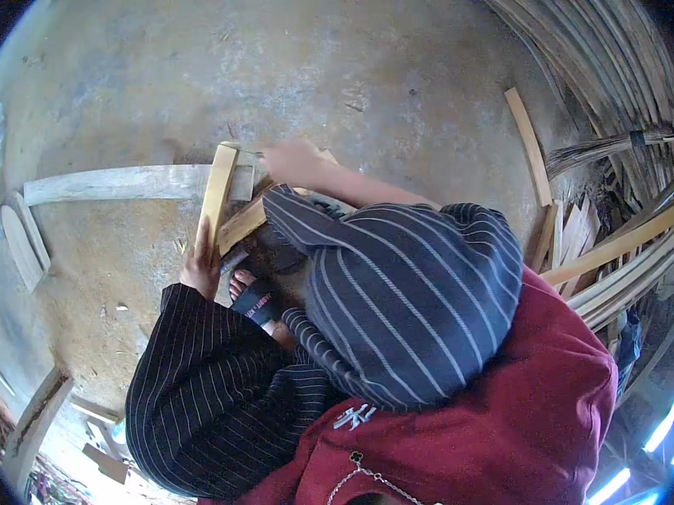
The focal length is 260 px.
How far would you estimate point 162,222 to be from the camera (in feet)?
1.56

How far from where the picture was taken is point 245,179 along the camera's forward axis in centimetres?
44.2

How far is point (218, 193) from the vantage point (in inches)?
16.53

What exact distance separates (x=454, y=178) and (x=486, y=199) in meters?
0.15

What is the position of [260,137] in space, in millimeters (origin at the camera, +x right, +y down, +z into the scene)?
(-155, -236, 474)

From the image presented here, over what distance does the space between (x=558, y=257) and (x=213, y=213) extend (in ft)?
3.68

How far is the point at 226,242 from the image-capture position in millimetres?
497

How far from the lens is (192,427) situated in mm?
249

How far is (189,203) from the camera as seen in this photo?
1.572 ft

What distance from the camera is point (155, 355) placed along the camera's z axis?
272 millimetres

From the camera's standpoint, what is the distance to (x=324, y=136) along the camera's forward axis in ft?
1.65

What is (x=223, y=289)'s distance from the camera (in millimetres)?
542

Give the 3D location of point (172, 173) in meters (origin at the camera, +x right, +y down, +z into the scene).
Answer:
(-0.317, -0.154, 0.408)

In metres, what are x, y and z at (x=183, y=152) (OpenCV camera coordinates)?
(-0.319, -0.210, 0.443)
